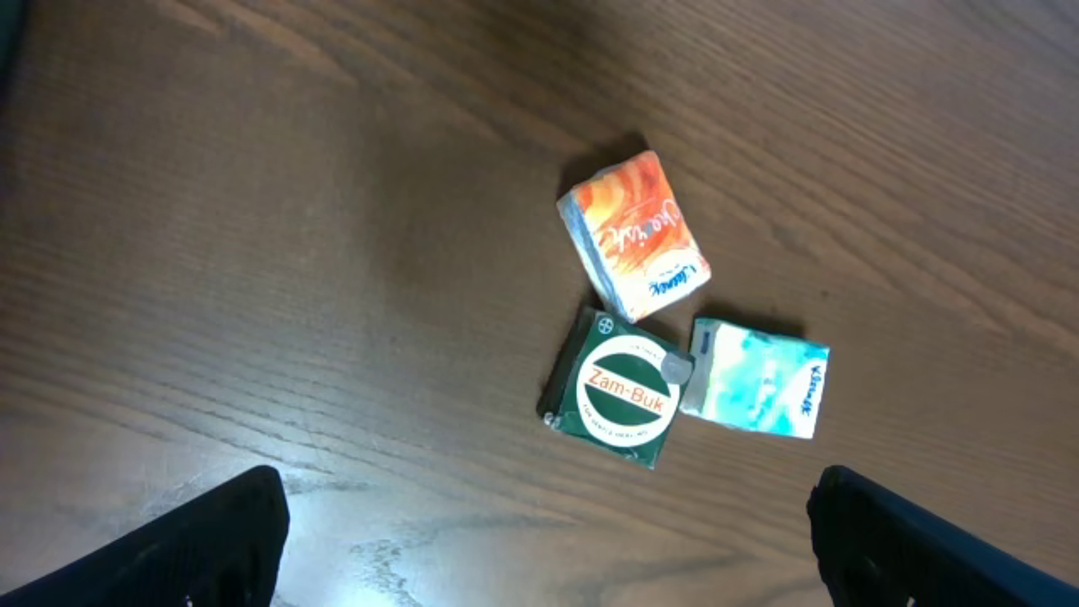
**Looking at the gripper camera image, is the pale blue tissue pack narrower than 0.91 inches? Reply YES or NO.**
NO

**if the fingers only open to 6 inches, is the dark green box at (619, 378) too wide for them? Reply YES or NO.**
NO

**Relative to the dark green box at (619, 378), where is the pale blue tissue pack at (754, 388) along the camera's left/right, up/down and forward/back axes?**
Right 2.9 inches, down 0.3 inches, forward 0.6 inches

